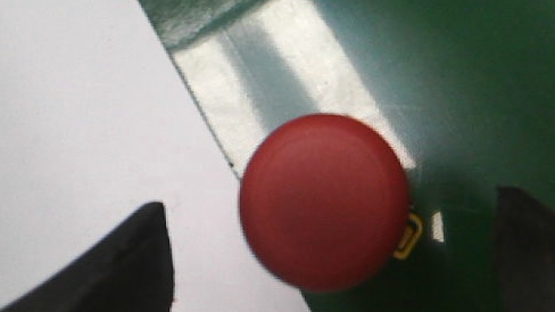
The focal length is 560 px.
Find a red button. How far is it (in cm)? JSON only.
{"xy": [323, 196], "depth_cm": 9.1}
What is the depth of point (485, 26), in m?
0.201
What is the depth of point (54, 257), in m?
0.271
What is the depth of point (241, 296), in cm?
26.1
